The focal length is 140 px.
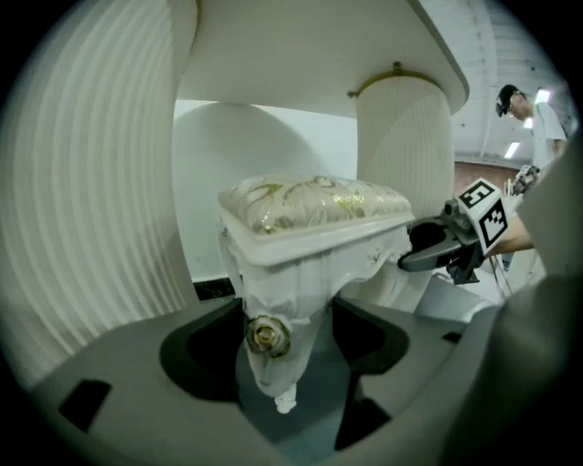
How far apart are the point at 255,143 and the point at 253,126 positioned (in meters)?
0.06

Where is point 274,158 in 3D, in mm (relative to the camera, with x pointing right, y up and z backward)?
(-60, 270, -462)

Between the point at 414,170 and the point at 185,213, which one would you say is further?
the point at 185,213

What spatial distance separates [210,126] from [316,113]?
378mm

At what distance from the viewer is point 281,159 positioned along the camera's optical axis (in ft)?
1.55

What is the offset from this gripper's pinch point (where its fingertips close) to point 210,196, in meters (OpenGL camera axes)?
(-0.284, 0.180, -0.316)

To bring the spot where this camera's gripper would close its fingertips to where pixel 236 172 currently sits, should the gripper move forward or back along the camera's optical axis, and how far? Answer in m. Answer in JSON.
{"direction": "forward", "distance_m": 0.318}

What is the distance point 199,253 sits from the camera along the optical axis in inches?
18.89

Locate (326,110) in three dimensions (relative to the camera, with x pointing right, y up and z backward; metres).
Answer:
(0.127, 0.439, -0.387)

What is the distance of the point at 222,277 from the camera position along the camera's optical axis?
0.54m

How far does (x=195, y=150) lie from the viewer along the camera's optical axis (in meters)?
0.34

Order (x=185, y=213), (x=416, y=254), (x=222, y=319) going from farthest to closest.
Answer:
(x=185, y=213)
(x=416, y=254)
(x=222, y=319)

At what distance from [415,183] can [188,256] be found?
74.7cm

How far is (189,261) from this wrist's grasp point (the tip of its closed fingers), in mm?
564

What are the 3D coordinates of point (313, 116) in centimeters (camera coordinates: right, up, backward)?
(8.5, 44.2, -42.2)

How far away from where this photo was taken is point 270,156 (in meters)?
0.45

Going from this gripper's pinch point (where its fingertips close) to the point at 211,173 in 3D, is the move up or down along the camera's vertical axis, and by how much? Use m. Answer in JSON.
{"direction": "up", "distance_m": 0.251}

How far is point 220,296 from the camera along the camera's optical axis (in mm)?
565

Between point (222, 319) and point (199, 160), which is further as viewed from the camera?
point (199, 160)

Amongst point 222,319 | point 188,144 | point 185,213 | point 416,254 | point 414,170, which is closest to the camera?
point 222,319

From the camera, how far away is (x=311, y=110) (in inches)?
15.69

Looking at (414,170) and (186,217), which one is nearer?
(414,170)

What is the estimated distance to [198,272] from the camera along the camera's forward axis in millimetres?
506

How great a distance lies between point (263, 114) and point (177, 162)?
33.6cm

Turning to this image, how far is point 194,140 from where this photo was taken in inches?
13.05

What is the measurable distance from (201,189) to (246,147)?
8.16 inches

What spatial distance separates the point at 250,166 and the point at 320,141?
27.9 cm
